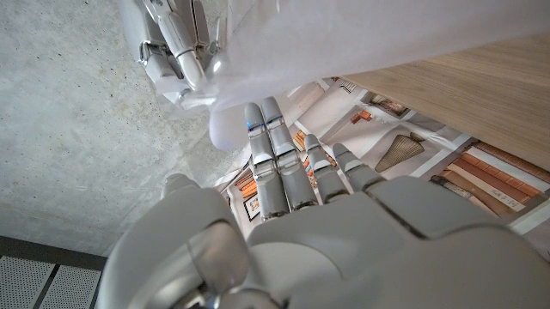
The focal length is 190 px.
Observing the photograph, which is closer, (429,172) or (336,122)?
(429,172)

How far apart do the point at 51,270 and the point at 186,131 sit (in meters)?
0.91

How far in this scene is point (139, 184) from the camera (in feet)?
3.17

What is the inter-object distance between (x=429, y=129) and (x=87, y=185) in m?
1.34

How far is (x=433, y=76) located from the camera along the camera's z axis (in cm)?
40.6

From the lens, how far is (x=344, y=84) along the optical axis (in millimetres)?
780

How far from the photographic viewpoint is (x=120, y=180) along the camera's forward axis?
92.4 centimetres

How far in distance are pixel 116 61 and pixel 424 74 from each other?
0.96m

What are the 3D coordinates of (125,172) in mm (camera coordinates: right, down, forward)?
(-697, 59, 913)

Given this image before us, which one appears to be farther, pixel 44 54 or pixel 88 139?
pixel 88 139

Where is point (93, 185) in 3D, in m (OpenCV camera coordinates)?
(-0.829, 0.113, 0.891)

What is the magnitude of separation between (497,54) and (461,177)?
0.773 feet

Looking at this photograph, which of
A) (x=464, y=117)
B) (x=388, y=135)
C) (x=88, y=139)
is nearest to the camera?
(x=464, y=117)

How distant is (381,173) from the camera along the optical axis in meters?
0.53

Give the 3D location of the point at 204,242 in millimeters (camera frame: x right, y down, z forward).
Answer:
(-16, 19, 47)

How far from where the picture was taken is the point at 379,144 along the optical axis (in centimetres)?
57.7

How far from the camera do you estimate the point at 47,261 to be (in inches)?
36.72

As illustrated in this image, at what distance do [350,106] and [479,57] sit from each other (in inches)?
16.83

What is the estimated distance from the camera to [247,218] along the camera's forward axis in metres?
0.78

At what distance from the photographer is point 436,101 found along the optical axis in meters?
0.45

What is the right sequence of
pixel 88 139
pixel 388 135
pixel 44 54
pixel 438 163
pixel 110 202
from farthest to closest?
pixel 110 202 > pixel 88 139 > pixel 44 54 > pixel 388 135 > pixel 438 163

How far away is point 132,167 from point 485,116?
1209 mm

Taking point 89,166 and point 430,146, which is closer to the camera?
point 430,146
